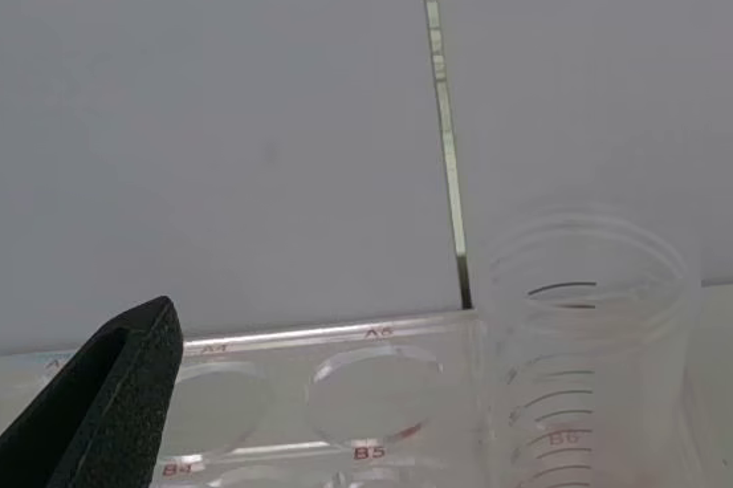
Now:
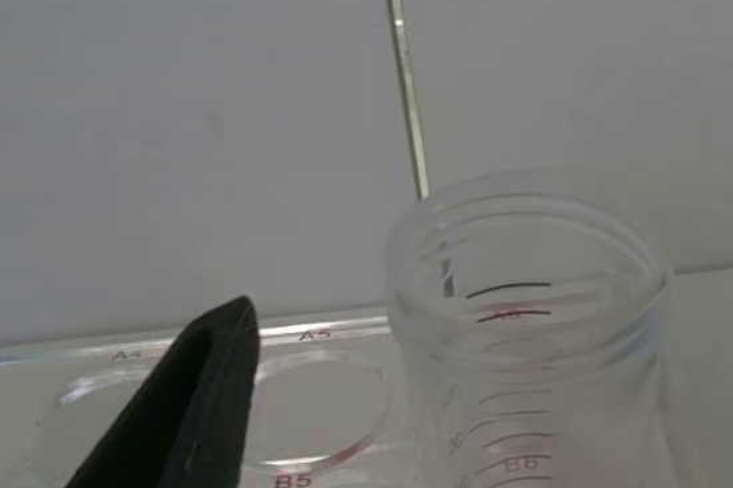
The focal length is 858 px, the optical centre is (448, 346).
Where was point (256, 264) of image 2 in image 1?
[328, 270]
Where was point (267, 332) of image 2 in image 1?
[336, 330]
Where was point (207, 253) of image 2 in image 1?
[286, 261]
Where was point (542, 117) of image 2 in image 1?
[583, 145]
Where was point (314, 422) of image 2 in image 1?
[382, 406]
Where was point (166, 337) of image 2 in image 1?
[245, 334]
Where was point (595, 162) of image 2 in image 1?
[628, 184]
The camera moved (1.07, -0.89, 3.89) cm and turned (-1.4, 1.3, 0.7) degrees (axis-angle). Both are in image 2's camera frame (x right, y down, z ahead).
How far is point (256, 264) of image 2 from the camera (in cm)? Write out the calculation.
In image 1: (328, 270)
Lens distortion: small
With the camera's turn undone = (328, 270) rotated by (1.4, -1.3, -0.7) degrees = (307, 250)
Disparity in x = 307 - 256 = 51 px
Pixels from centre = 307 - 448 = -141 px
Depth = (focal length * move right - pixels from centre * move ahead) / disparity = (858 * 1.07 - (-141) * 3.89) / 51 = (918.06 - (-548.49)) / 51 = 1466.55 / 51 = 28.8 cm
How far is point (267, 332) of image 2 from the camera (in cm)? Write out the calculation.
In image 1: (336, 330)
Lens distortion: small
With the camera's turn undone = (336, 330) rotated by (1.4, -1.3, -0.7) degrees = (316, 310)
Disparity in x = 316 - 267 = 49 px
Pixels from centre = 316 - 448 = -132 px
Depth = (focal length * move right - pixels from centre * move ahead) / disparity = (858 * 1.07 - (-132) * 3.89) / 49 = (918.06 - (-513.48)) / 49 = 1431.54 / 49 = 29.2 cm
